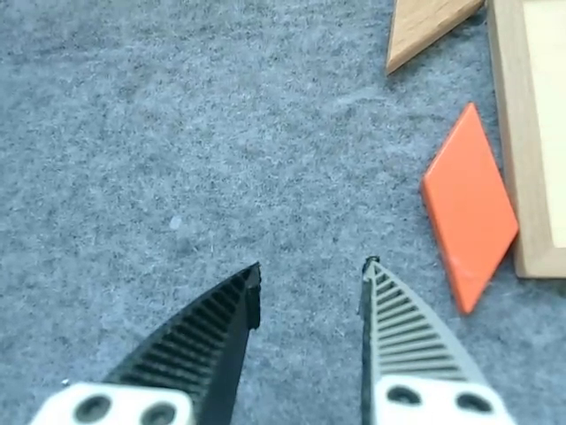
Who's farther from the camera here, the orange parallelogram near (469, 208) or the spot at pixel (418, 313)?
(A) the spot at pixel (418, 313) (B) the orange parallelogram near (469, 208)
(B)
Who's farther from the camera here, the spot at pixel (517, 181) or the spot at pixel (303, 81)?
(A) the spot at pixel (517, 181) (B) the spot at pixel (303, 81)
(B)
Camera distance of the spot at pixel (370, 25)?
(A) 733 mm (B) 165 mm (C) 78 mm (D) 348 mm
(B)
